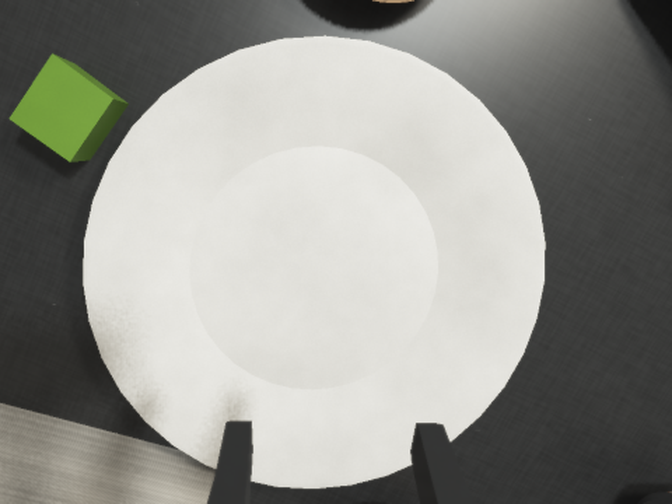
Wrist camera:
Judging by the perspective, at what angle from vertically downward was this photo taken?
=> 14°
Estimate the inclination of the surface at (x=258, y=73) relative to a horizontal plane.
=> 20°
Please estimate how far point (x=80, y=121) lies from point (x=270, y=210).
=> 9.3 centimeters
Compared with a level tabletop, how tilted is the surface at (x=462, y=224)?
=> 20°
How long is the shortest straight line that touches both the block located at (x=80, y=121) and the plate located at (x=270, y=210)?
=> 1.1 centimeters
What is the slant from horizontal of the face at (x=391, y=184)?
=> 0°
